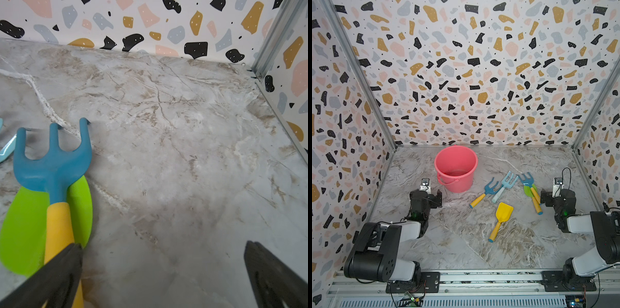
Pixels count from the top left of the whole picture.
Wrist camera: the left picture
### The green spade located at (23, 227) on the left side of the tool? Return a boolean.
True

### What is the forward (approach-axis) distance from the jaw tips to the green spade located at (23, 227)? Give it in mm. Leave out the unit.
42

